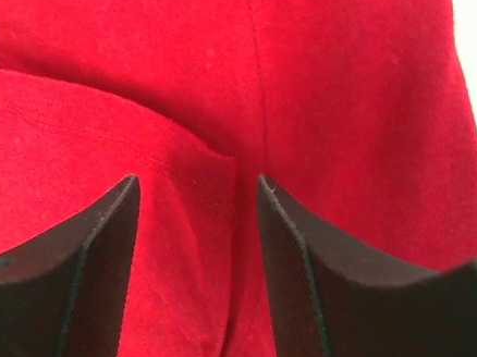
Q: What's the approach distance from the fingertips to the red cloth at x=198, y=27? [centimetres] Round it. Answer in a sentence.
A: That'd be 6cm.
